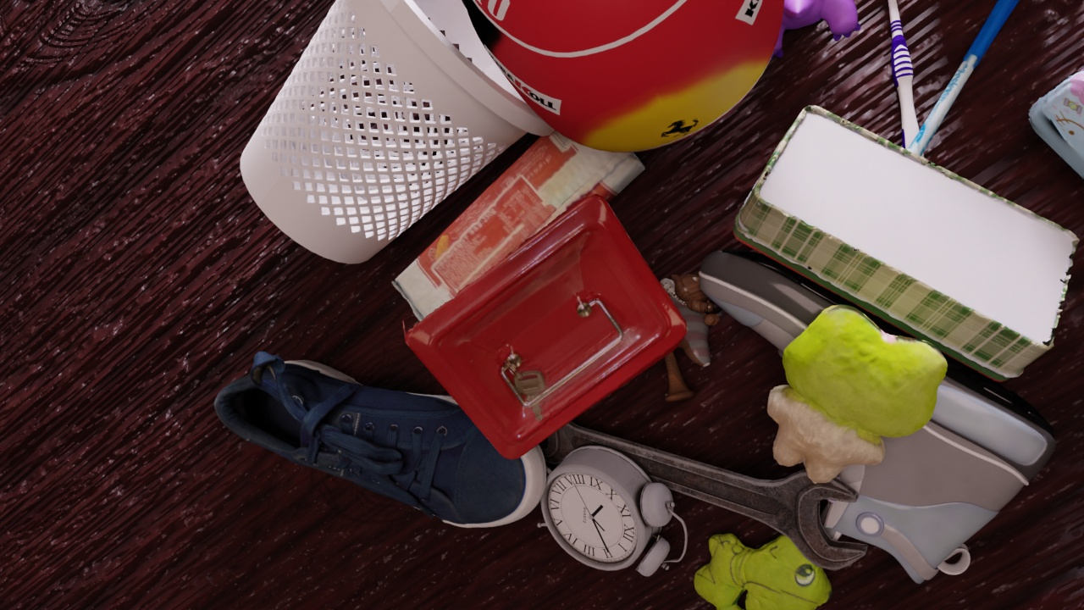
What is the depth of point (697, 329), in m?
0.580
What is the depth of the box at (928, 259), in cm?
52.2
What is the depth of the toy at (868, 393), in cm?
48.8
